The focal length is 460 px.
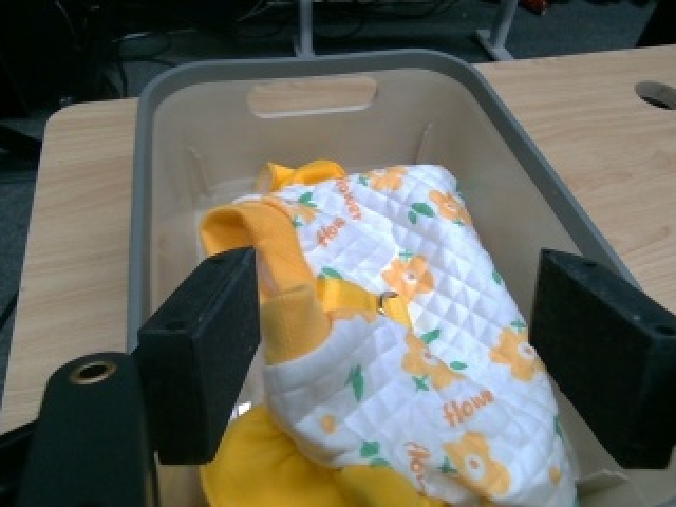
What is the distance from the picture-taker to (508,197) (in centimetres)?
25.2

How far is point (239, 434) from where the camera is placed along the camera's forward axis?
0.176 metres

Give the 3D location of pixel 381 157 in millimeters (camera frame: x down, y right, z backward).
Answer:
(-69, 31, -329)

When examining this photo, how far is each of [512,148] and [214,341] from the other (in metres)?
0.217

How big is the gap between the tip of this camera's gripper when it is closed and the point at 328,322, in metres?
0.066

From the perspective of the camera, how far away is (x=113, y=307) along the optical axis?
0.265 metres

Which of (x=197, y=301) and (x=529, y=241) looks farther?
(x=529, y=241)

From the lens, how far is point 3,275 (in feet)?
3.379

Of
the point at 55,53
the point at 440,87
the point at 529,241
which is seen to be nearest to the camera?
the point at 529,241

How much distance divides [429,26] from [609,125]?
1.656 m

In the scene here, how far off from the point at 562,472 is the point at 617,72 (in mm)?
432

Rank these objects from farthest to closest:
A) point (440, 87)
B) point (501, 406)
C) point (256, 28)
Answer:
point (256, 28) > point (440, 87) > point (501, 406)

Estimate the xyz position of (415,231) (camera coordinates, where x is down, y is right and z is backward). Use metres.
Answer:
(-0.012, 0.043, -0.257)

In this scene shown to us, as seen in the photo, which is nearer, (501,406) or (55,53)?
(501,406)

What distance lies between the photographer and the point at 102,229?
0.299 metres

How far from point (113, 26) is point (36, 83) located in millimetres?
464

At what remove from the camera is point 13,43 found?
1175 mm

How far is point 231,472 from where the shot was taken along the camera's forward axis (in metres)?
0.165

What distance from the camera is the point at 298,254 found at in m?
0.224

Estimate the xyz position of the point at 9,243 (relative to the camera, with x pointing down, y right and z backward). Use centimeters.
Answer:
(-2.2, -76.3, -108.5)

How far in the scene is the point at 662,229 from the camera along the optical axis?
0.324 m

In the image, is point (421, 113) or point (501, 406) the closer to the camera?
point (501, 406)

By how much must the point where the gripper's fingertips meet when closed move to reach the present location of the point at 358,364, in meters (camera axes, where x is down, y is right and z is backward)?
(0.035, -0.006, -0.064)

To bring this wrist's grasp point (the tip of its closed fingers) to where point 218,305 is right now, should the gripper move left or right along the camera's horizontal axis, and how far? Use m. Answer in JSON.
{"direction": "left", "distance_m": 0.033}

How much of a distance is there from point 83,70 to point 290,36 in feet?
2.415

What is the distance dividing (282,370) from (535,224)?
154 mm

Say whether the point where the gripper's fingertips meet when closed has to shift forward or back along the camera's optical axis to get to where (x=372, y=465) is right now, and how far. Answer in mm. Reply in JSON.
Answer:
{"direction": "forward", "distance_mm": 43}
